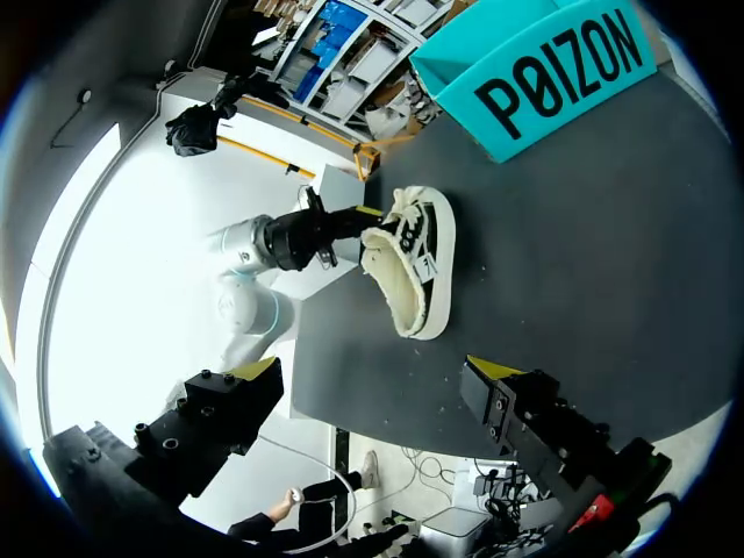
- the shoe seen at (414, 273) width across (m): 0.142
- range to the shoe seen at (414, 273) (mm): 320
